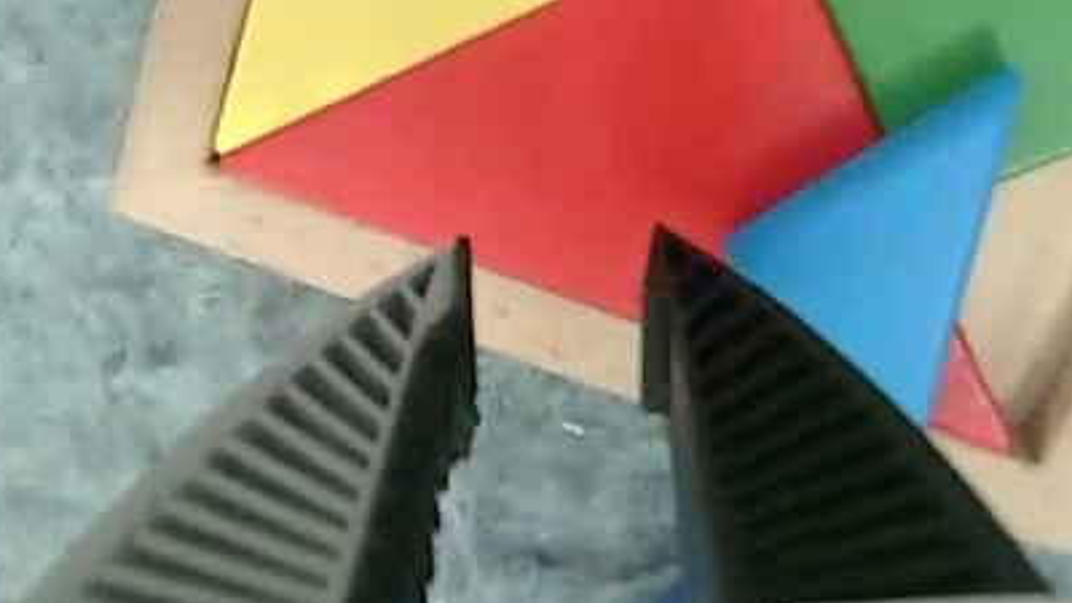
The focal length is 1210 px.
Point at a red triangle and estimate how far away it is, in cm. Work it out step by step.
Location: (679, 92)
Edge pixels: (499, 31), (629, 313)
Size in pixels = √((629 − 499)² + (313 − 31)²) = 311 px
Physical size ≈ 3.5 cm
Depth = focal length × physical size / size in pixels = 1210 × 3.5 / 311 = 13.6 cm
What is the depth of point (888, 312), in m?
0.12
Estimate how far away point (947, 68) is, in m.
0.13
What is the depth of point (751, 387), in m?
0.10
